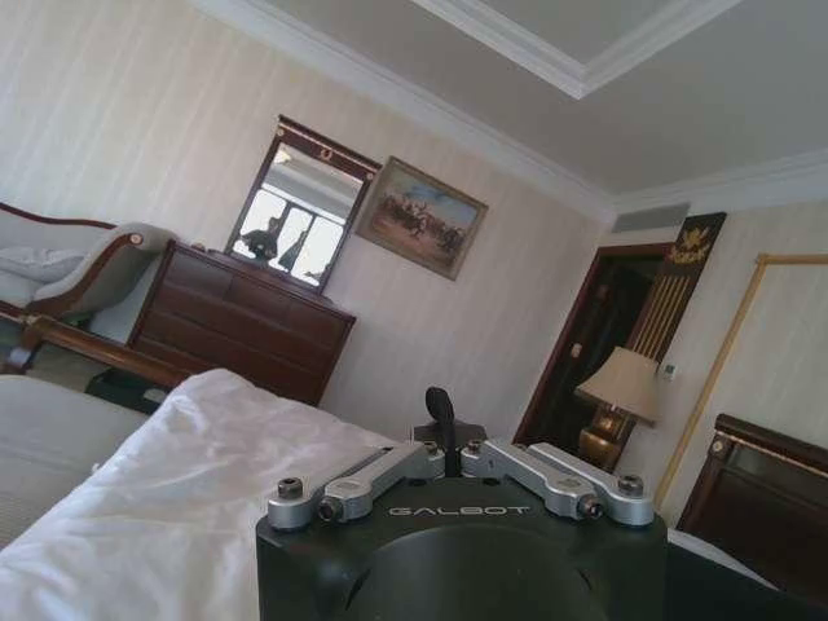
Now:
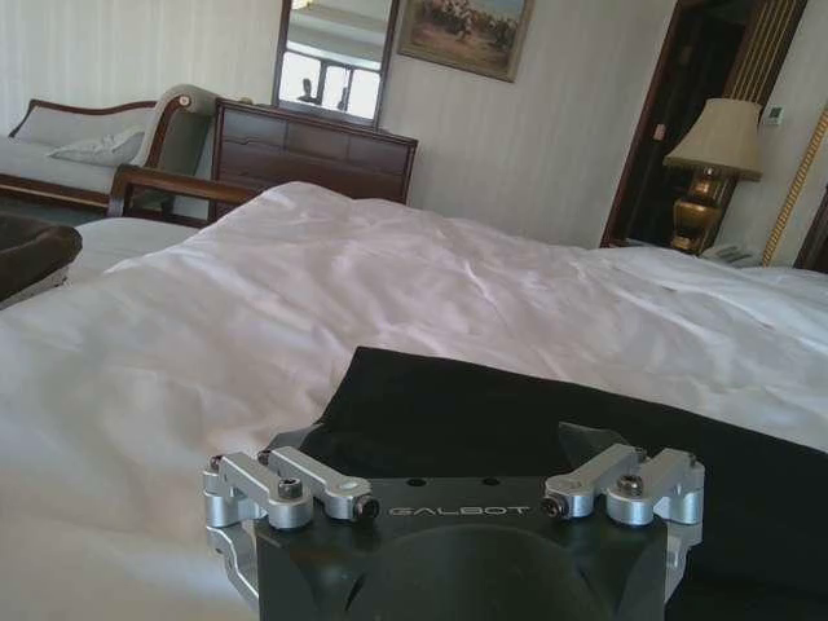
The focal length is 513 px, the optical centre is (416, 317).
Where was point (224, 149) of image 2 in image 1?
[163, 286]
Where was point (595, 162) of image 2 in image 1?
[517, 365]
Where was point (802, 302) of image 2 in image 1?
out of view
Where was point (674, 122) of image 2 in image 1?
[589, 345]
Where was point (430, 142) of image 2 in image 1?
[367, 318]
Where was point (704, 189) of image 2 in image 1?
[607, 425]
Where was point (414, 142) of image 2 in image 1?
[352, 319]
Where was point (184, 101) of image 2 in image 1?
[135, 239]
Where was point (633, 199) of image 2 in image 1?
[546, 406]
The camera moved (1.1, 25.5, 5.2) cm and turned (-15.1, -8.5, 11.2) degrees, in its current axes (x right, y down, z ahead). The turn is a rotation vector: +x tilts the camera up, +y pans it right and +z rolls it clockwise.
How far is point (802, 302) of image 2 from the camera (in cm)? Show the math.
Match in image 1: out of view, so can't triangulate
Estimated depth: about 102.7 cm
